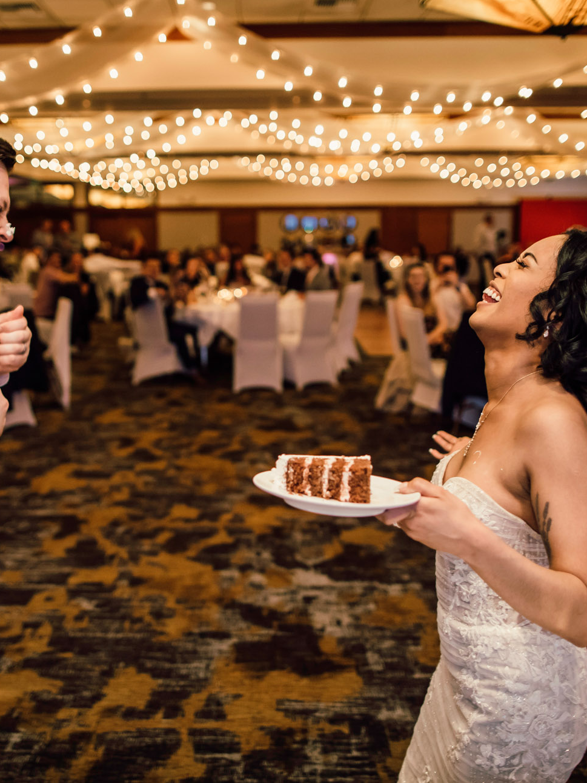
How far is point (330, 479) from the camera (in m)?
1.262
